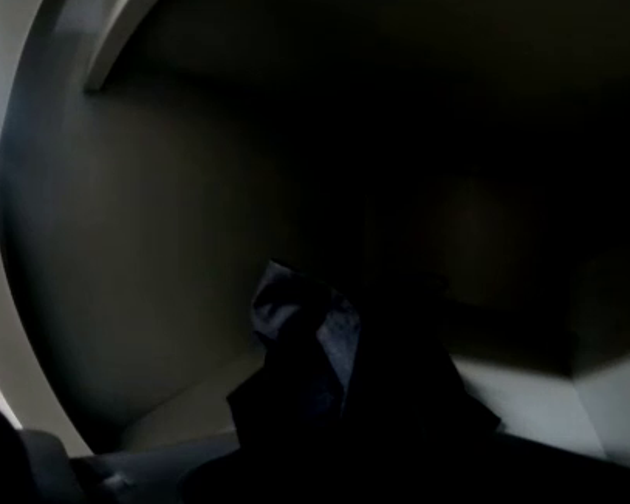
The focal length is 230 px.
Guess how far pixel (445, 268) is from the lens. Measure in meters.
0.324
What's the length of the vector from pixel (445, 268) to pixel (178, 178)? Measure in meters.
0.342
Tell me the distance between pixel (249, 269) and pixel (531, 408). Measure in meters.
0.255
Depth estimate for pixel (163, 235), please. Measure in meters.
0.147
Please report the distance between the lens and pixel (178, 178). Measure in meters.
0.152
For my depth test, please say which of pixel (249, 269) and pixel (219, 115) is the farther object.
pixel (249, 269)
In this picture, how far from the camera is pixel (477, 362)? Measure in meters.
0.161
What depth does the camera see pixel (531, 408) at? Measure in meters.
0.095
